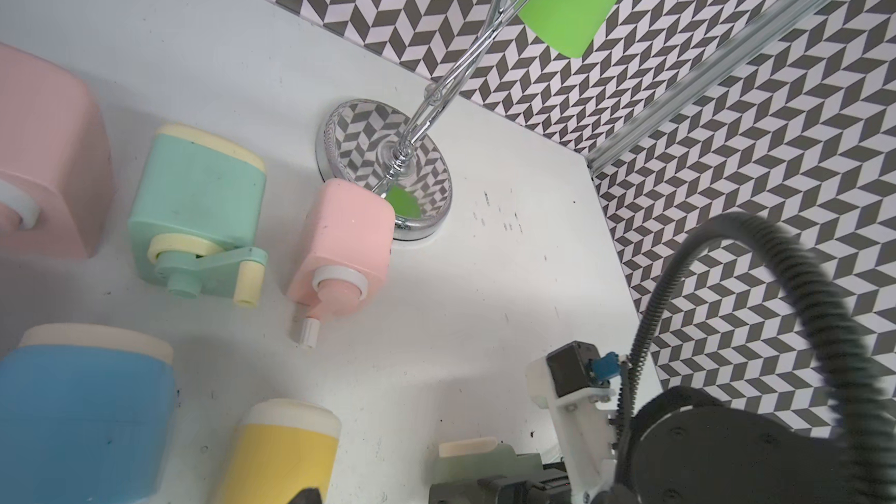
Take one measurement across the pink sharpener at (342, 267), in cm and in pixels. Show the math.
Real size ≈ 5.8 cm
Endpoints: (303, 257), (385, 279)
Size in the image = √((385 - 303)² + (279 - 257)²) = 85 px
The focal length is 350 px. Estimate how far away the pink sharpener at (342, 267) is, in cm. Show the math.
Depth = focal length · real size / size in the image = 350 · 5.8 / 85 = 23.9 cm
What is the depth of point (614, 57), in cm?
57.2
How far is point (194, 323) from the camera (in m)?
0.239
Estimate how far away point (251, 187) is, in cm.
21.8
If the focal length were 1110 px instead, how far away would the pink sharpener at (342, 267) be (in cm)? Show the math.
Depth = focal length · real size / size in the image = 1110 · 5.8 / 85 = 75.7 cm
